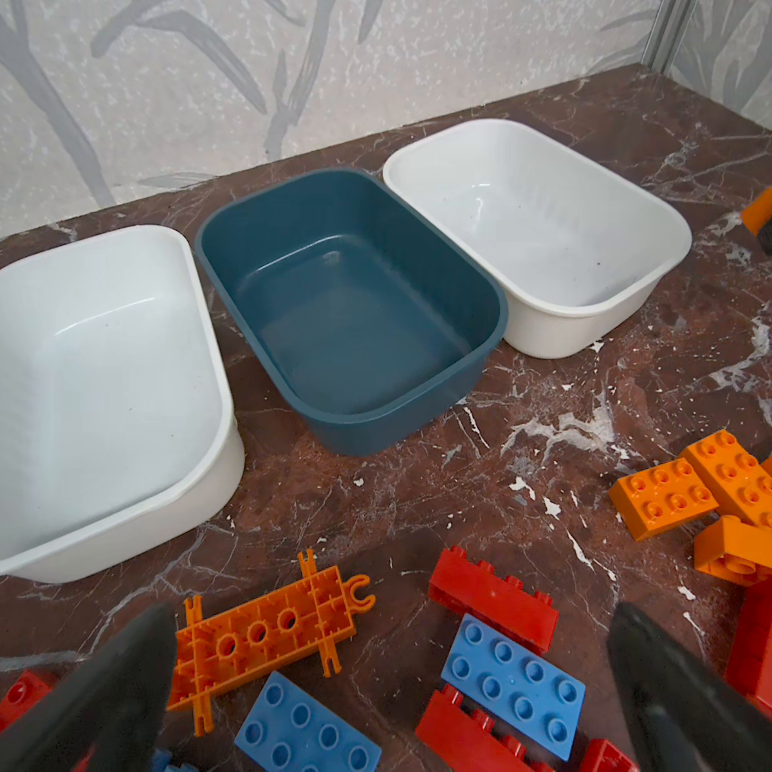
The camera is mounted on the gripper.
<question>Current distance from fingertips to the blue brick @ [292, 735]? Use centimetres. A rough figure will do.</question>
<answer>16 cm</answer>
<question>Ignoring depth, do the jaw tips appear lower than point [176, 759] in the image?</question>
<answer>No</answer>
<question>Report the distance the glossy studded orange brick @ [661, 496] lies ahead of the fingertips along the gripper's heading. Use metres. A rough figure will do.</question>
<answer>0.14 m</answer>
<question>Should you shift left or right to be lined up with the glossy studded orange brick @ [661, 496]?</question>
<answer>Right</answer>
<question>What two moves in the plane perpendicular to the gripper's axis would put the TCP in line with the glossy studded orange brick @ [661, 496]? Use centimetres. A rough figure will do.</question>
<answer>17 cm right; 9 cm down</answer>
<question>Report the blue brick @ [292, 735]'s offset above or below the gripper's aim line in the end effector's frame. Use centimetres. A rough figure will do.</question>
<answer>14 cm down</answer>
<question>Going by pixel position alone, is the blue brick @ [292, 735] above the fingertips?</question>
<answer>No</answer>
